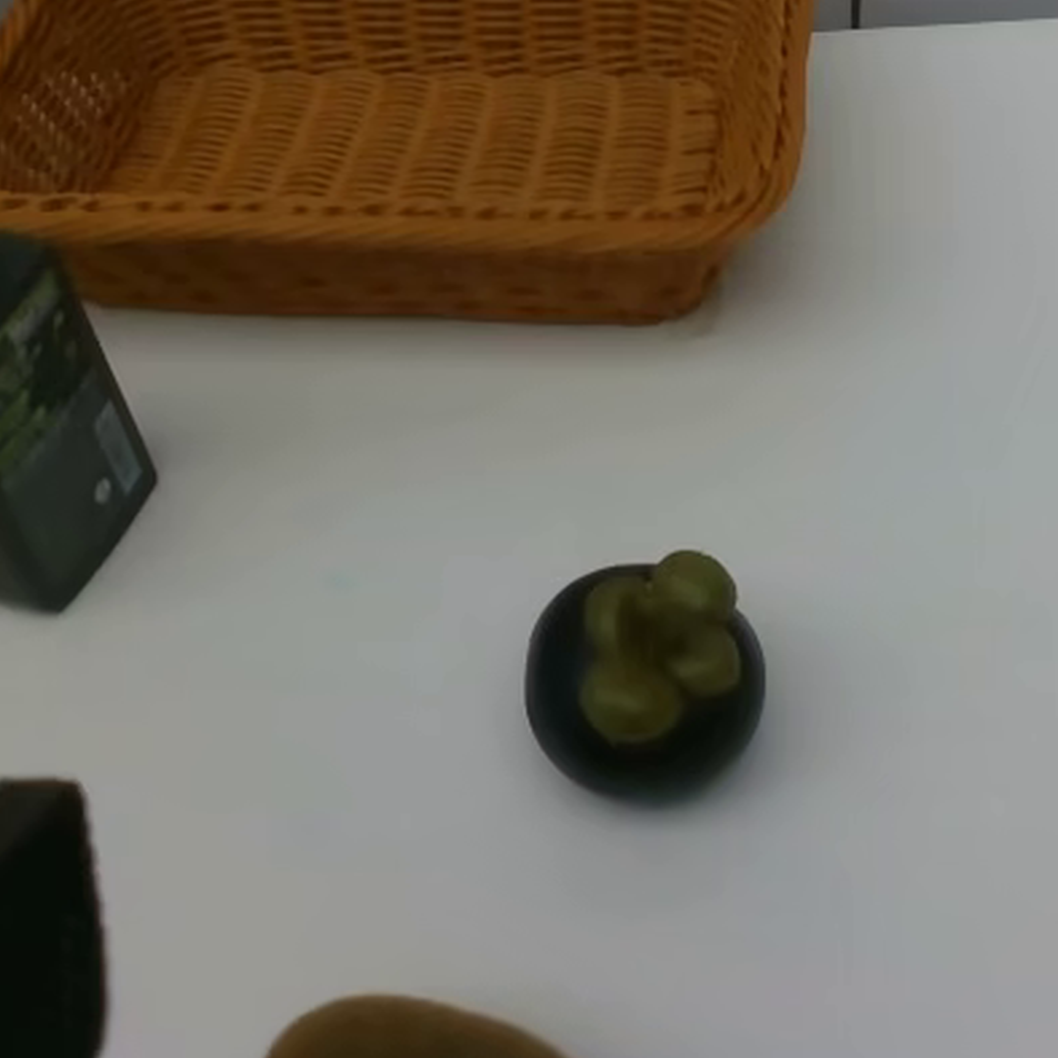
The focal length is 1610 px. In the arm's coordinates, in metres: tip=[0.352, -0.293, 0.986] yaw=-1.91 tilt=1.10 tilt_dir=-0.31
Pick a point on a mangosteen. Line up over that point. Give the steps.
Mangosteen: pixel (643, 683)
Going straight down, the gripper lands: below the picture
Offset right in the picture ≈ -0.010 m
Offset up in the picture ≈ 0.161 m
Picture right, in the arm's axes = (cos(yaw), sin(yaw)) = (cos(-1.91), sin(-1.91)) = (-0.333, -0.943)
Picture up, in the arm's axes = (-sin(yaw), cos(yaw)) = (0.943, -0.333)
Move = offset right × picture right + offset up × picture up = -0.010 × (-0.333, -0.943) + 0.161 × (0.943, -0.333) = (0.155, -0.044) m
Target = tip + move = (0.352, -0.293) + (0.155, -0.044) = (0.507, -0.337) m
Distance to move = √(0.155² + (-0.044)²) = 0.161 m
Lined up to begin with (within 0.02 m)? 0.161 ≥ 0.02, so no
